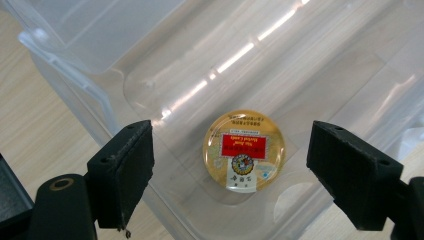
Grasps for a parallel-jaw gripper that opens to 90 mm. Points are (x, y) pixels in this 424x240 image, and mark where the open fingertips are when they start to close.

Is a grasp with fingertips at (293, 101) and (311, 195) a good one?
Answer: No

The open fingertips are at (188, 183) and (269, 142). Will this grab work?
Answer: No

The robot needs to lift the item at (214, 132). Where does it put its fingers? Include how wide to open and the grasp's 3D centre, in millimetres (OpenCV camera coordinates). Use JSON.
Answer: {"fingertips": [[240, 103], [244, 200]], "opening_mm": 90, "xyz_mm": [28, 28, 203]}

